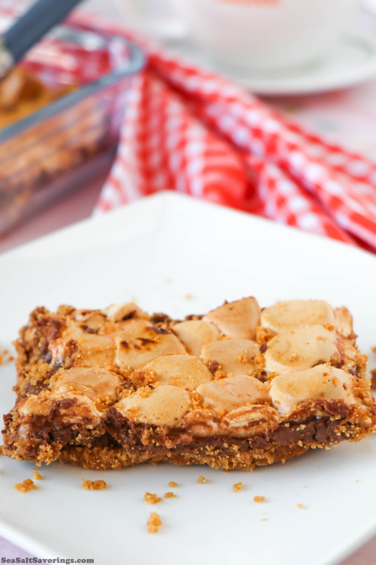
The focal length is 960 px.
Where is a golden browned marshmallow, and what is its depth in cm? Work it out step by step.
Location: (311, 386)
Edge pixels: (270, 392), (352, 382)
Size in pixels = sqrt((352 - 270)**2 + (392 - 382)**2) = 83 px
Physical size ~ 2.1 cm
Distance = focal length * physical size / size in pixels = 960 * 2.1 / 83 = 24.3 cm
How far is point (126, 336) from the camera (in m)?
0.269
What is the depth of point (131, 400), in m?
0.246
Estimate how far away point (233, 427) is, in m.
0.241
